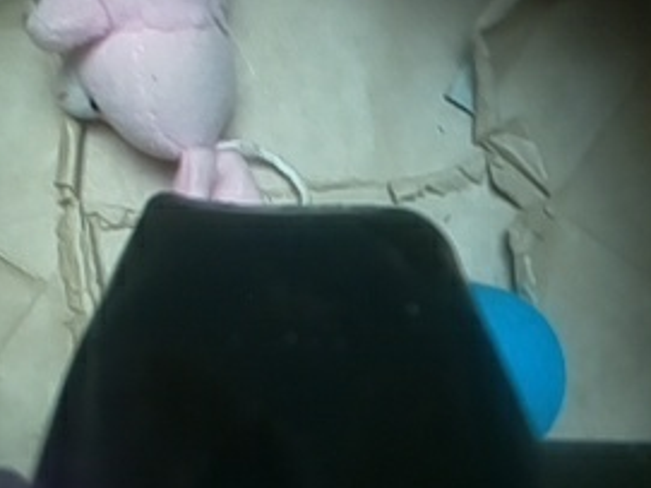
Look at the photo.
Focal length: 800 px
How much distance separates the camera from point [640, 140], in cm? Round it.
Approximately 22 cm.
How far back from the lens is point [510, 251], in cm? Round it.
About 21 cm from the camera.
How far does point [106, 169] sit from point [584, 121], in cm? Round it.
They're about 12 cm apart.
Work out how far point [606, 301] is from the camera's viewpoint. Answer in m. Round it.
The depth is 0.21 m.
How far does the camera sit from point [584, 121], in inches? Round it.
The depth is 8 in.
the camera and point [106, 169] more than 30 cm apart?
no
